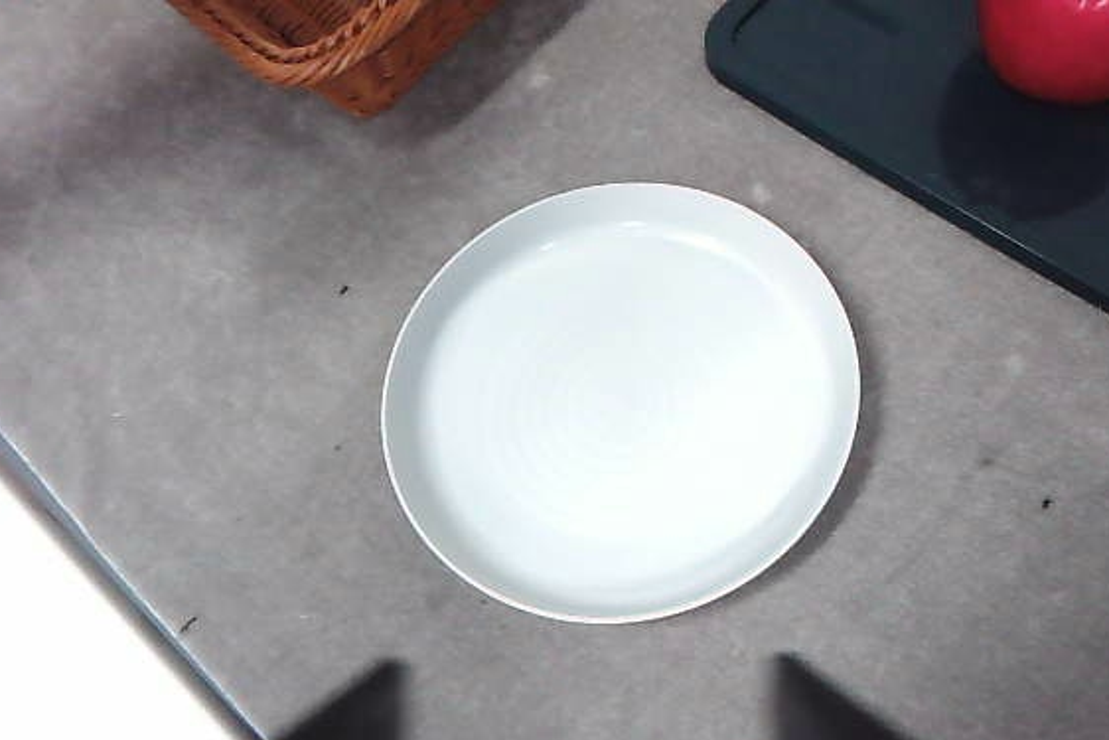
<question>How far away from the viewer does the black tray at <1084, 192> sit?
A) 0.518 m
B) 0.350 m</question>
<answer>B) 0.350 m</answer>
<question>How far away from the viewer does the plate at <618, 419> sit?
A) 1.372 m
B) 0.355 m
C) 0.698 m</question>
<answer>B) 0.355 m</answer>
<question>How far away from the viewer does the basket at <356, 50> sit?
A) 0.375 m
B) 0.248 m</question>
<answer>A) 0.375 m</answer>
<question>What does the plate at <618, 419> measure across?
A) 0.185 m
B) 0.316 m</question>
<answer>A) 0.185 m</answer>
